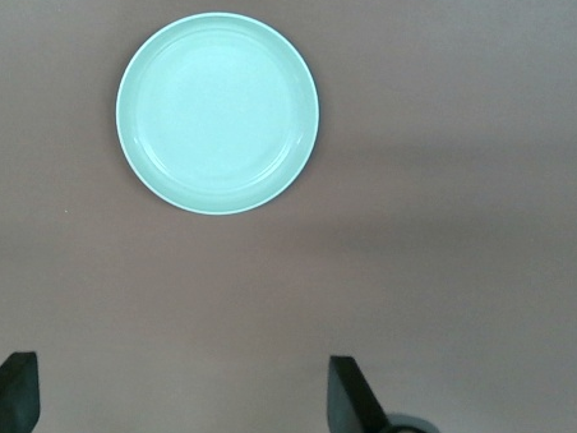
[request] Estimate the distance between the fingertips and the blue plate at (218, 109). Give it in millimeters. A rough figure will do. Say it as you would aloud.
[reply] three hundred sixty-three millimetres
